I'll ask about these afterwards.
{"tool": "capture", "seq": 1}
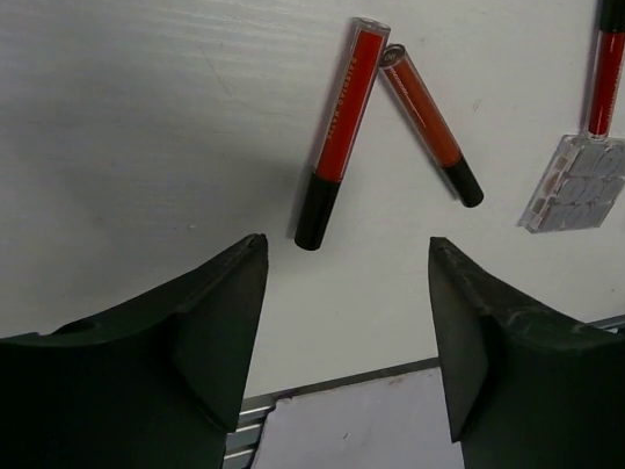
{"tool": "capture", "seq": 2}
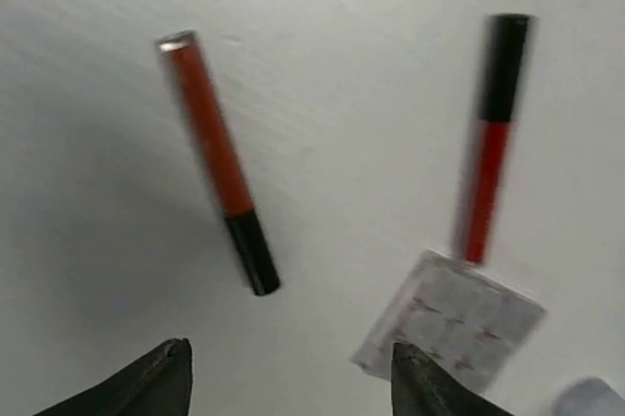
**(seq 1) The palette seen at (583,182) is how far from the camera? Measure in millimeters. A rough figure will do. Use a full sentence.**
From the lens, the palette seen at (583,182) is about 280mm away.

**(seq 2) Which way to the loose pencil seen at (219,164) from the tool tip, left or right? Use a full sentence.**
Relative to my fingers, the loose pencil seen at (219,164) is on my left.

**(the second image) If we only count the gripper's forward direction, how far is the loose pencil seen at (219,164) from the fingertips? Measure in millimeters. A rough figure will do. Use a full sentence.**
Depth-wise, along the approach, the loose pencil seen at (219,164) lies in front of the fingers by 90mm.

